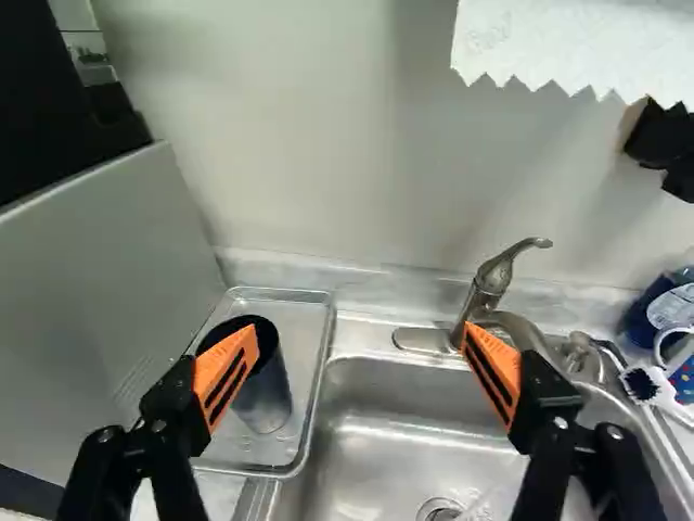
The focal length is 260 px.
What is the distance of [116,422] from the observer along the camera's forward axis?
32.1cm

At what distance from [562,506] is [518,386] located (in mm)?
47

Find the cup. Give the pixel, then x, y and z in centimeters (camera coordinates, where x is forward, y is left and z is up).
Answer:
[266,401], at (30.9, 10.8, -15.5)

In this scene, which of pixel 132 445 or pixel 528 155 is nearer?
pixel 132 445

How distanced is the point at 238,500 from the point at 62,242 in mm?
348

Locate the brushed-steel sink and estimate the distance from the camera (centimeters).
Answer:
(380, 392), 52.6 centimeters

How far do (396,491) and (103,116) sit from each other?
2.384 feet

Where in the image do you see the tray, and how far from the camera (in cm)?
(312, 326), 51.6 cm

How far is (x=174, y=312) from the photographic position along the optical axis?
402 millimetres

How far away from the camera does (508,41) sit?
6.23 inches

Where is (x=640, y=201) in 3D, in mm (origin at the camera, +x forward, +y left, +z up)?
(391, -442, 109)

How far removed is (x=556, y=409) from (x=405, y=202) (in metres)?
0.377

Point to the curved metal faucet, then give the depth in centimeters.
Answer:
(492, 277), 37.5 centimeters

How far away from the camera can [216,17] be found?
1.034ft

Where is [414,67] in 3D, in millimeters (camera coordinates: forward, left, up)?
(325, -73, 257)

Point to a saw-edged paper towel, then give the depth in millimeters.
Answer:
(563, 42), 156 millimeters

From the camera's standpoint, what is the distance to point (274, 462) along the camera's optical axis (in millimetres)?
339

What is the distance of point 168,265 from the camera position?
0.381 metres

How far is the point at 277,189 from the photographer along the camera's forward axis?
0.457 metres

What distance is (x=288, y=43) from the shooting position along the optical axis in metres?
0.325

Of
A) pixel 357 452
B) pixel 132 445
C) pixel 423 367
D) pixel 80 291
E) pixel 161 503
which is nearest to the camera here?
pixel 161 503

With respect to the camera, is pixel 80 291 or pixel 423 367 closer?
pixel 80 291
